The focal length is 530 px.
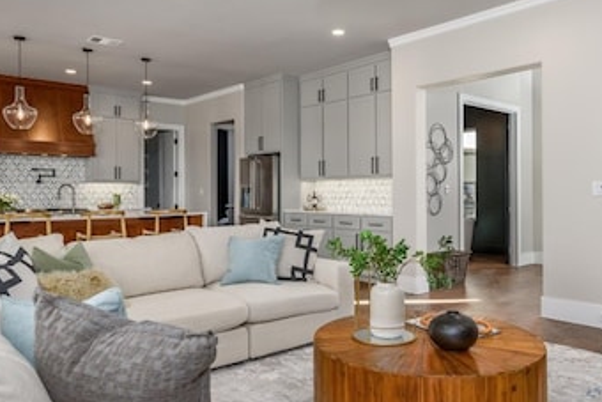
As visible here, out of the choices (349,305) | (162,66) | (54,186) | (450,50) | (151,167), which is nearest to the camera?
(349,305)

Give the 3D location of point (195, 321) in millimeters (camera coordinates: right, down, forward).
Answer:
(-619, 712, 3231)

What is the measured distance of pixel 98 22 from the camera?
5.38m

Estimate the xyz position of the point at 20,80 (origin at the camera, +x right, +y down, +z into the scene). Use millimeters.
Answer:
(-3955, -1715, 7759)

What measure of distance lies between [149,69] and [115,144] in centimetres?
191

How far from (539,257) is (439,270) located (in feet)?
21.0

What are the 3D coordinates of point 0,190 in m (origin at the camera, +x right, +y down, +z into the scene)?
(-4.40, -0.17, 8.13)

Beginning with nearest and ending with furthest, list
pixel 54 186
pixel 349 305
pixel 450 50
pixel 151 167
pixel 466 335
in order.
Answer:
pixel 466 335 < pixel 349 305 < pixel 450 50 < pixel 54 186 < pixel 151 167

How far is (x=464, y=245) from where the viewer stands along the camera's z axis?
7445 millimetres

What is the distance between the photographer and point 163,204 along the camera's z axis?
33.7 ft

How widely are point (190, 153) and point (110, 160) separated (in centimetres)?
148

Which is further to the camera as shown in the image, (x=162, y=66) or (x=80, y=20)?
(x=162, y=66)

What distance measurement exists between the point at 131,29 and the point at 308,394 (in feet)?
14.0

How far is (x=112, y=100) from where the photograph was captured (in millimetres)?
8874

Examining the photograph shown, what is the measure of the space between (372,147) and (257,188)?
2159 mm

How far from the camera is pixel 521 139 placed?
8.15 m

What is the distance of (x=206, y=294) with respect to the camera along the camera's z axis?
12.0ft

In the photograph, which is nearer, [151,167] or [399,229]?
[399,229]

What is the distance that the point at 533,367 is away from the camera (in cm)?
223

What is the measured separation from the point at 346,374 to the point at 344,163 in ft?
15.5

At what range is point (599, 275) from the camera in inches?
167

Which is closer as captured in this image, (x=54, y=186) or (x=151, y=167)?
(x=54, y=186)

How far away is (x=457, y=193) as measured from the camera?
22.1ft
